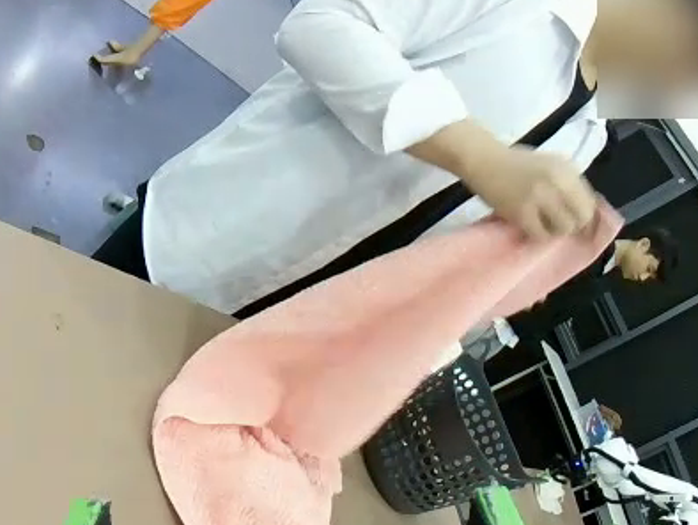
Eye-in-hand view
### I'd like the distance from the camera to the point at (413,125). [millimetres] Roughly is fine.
641 mm

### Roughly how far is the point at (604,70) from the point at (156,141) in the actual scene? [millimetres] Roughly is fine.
2363 mm

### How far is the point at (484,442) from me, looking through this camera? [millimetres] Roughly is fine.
1126 mm

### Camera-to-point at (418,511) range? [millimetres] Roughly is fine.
1029 mm

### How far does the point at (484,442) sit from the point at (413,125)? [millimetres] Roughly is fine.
696 mm

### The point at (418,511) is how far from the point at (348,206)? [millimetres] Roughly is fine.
551 mm

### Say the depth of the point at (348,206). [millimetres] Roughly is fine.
808 mm

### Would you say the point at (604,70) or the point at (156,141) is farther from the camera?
the point at (156,141)

